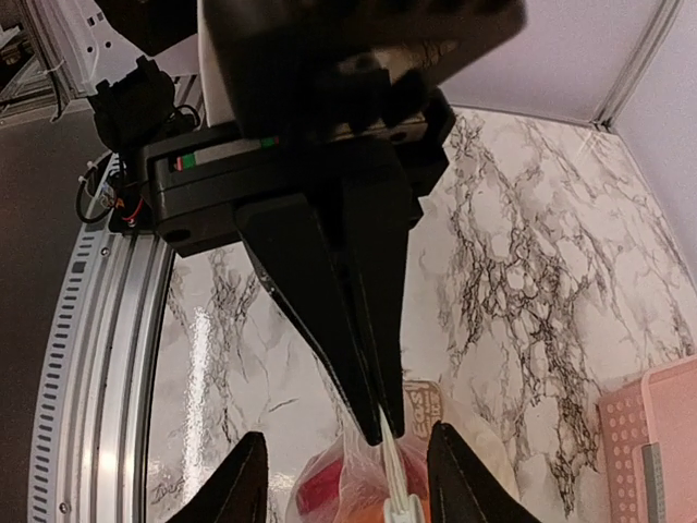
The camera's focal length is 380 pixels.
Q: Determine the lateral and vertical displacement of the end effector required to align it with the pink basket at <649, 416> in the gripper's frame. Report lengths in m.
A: The gripper should go 0.259 m right and 0.128 m down.
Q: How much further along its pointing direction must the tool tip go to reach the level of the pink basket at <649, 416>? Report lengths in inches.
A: About 3.1 in, forward only.
